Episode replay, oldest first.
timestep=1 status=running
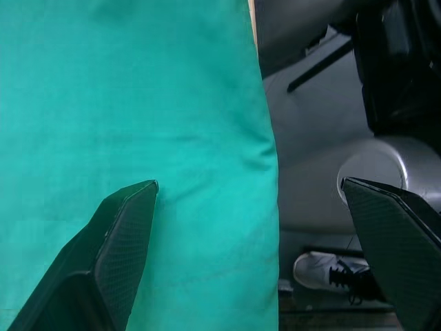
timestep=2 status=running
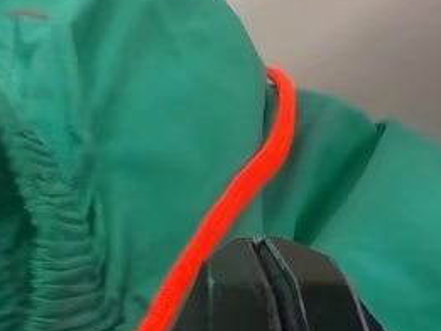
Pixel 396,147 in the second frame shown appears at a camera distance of 16.8 cm.
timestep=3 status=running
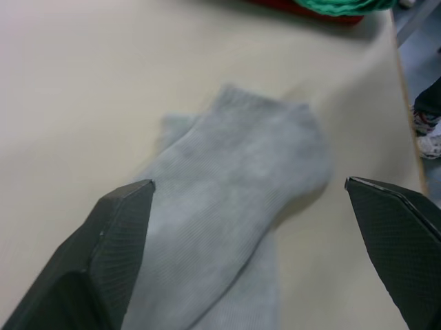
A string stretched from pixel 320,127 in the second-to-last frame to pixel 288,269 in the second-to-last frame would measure 9.2 cm.
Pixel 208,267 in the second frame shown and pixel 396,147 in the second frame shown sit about 10.0 cm from each other.
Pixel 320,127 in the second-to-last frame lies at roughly 16.4 cm from the camera.
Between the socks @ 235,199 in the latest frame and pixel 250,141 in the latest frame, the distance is 4.4 cm.
